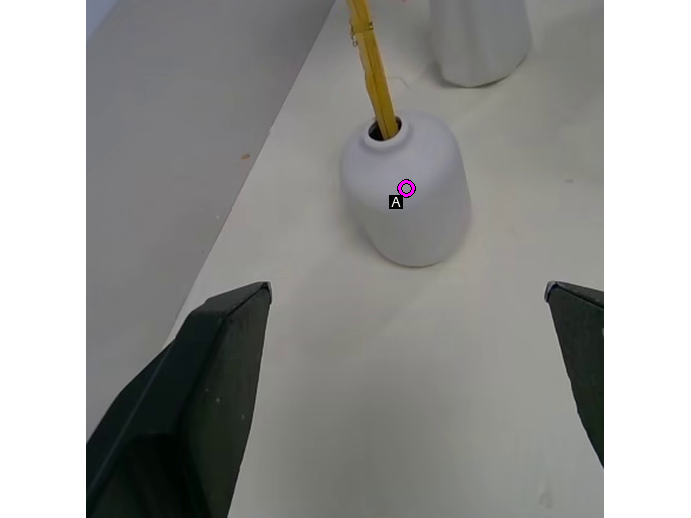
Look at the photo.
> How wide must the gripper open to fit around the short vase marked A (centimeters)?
It's about 7.0 cm across.
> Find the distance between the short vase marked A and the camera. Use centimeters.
Somewhere near 24.5 cm.
